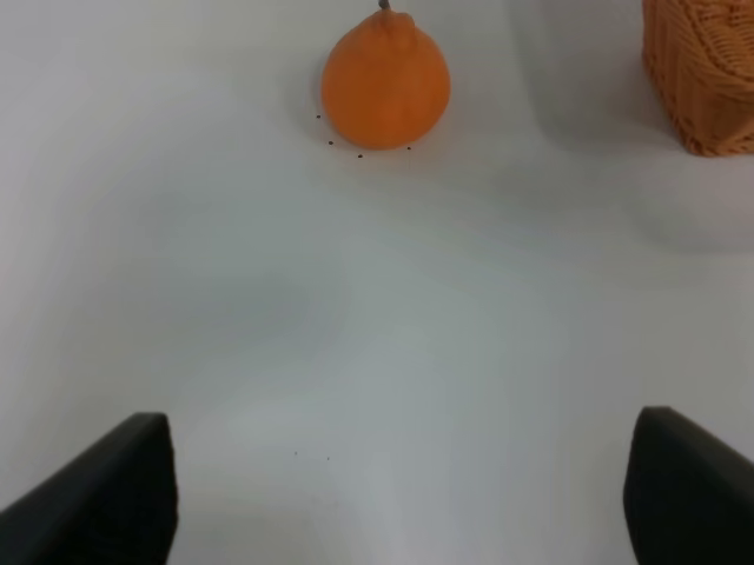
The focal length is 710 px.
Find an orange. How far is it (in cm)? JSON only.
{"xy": [385, 82], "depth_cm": 43.0}
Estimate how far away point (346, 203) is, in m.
0.454
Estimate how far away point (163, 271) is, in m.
0.427
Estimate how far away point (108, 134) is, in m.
0.487
